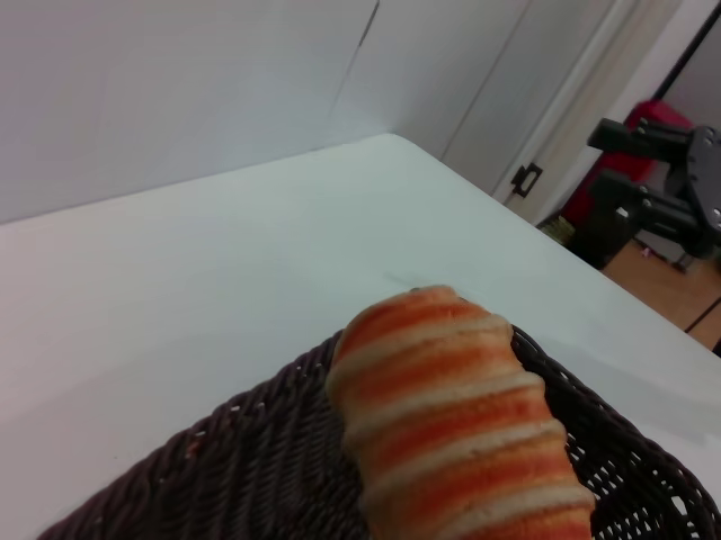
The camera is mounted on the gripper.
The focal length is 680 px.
Between the point at (714, 289) and the point at (250, 296), which is further from where the shot was taken?
Answer: The point at (714, 289) is farther.
Between the point at (548, 180) and the point at (258, 133), which is further from where the shot was taken?
Answer: The point at (548, 180) is farther.
Between the point at (60, 250) and the point at (306, 60), which is further from where the shot was taken?
Answer: The point at (306, 60) is farther.
Measure the point at (306, 60) to the point at (60, 250), straight line.
Answer: About 10.5 inches.
